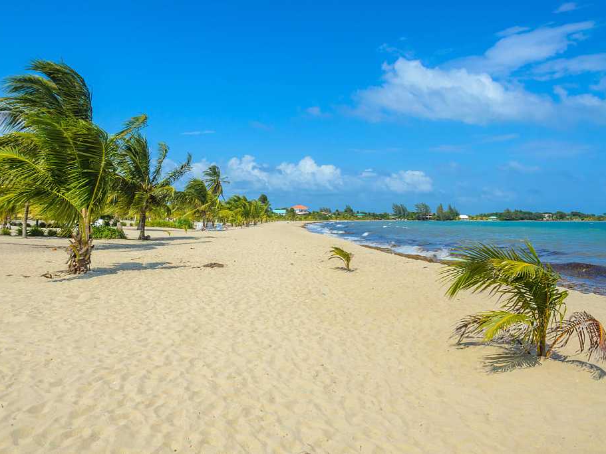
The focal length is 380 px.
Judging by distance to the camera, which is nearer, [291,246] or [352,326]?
[352,326]

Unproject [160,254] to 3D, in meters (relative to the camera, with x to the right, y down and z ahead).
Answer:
(-5.55, 1.09, 14.71)

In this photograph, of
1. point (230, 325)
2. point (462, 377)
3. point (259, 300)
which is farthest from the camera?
point (259, 300)

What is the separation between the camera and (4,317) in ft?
17.9

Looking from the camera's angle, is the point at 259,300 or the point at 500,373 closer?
the point at 500,373

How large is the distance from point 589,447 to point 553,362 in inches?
67.4

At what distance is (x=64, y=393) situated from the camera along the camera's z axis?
3445 millimetres

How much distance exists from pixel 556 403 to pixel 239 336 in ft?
12.5

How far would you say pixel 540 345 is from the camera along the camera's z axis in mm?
4984

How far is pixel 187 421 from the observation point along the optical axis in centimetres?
322

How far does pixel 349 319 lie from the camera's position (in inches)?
269

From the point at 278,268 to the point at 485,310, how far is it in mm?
6226

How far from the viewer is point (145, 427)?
10.1 ft

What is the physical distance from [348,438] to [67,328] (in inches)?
163

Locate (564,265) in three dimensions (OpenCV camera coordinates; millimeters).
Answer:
(11581, 1717, 17325)

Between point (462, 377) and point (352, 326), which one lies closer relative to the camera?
point (462, 377)

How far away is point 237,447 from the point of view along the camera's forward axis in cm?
297

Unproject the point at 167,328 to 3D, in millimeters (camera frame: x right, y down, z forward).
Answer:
(-2017, 1504, 5608)

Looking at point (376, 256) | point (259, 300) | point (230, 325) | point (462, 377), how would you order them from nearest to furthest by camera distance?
1. point (462, 377)
2. point (230, 325)
3. point (259, 300)
4. point (376, 256)

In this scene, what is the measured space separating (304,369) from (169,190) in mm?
18314

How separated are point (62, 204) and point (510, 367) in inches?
388

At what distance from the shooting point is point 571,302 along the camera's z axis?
900cm

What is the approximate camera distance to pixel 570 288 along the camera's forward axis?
11313mm
